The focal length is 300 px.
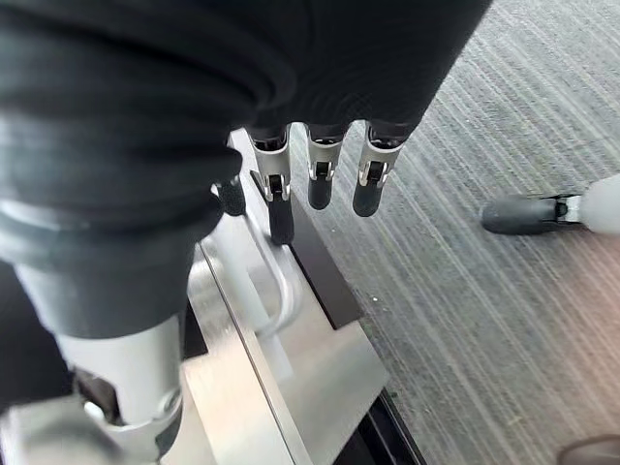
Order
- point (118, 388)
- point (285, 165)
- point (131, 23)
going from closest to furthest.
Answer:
point (131, 23) < point (118, 388) < point (285, 165)

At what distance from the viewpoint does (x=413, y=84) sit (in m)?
0.073

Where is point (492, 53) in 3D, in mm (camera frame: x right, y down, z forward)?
(350, -345, 539)

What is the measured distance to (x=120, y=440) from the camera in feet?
0.252

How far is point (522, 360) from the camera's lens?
0.518m

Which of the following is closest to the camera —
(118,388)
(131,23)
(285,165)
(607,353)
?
(131,23)

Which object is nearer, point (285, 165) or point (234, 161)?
point (234, 161)

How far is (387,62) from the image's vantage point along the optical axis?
0.216 ft

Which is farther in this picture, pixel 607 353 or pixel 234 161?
pixel 607 353

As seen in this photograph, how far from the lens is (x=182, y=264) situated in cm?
6.6

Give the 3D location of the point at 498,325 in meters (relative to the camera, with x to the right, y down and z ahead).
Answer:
(0.354, 0.132, 0.534)

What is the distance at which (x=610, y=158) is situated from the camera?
0.472 m

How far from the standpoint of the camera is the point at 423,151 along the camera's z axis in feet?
1.916

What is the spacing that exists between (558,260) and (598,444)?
296 millimetres

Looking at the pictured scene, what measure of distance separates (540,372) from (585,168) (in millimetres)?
340

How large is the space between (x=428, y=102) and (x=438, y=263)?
545mm

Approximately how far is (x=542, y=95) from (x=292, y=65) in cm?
65.0

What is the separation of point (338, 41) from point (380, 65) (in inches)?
0.50

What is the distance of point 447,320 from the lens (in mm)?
568

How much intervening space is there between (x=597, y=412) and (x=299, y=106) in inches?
27.03

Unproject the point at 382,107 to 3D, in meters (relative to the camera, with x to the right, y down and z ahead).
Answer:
(0.022, -0.036, 0.077)

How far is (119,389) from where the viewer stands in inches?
2.66
